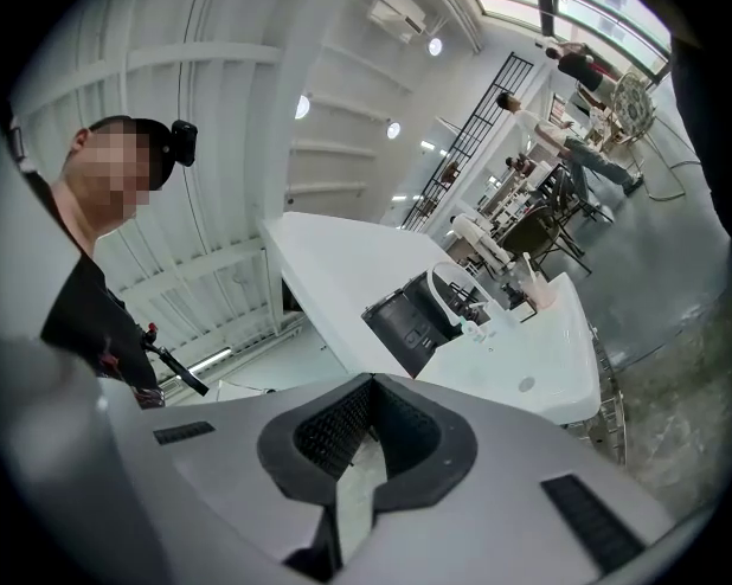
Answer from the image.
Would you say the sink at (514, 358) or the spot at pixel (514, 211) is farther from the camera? The spot at pixel (514, 211).
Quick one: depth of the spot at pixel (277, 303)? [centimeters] 301.6 cm.
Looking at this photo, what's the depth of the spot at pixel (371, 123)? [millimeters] 3997 mm.
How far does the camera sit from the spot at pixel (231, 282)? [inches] 88.1 in.
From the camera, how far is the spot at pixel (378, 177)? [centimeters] 544.1 cm.
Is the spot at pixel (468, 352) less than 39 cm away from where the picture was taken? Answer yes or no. No.
